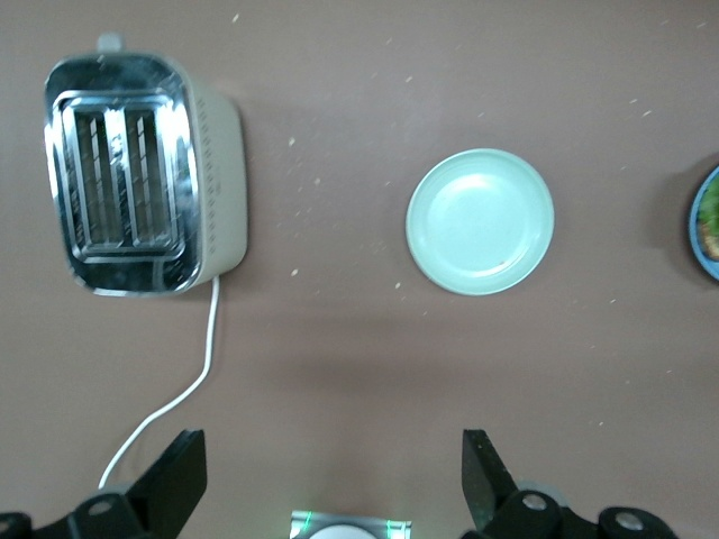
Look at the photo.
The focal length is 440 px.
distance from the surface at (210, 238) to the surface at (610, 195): 52.9 cm.
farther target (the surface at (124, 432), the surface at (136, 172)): The surface at (124, 432).
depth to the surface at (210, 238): 47.6 cm.
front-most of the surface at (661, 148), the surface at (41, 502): The surface at (661, 148).
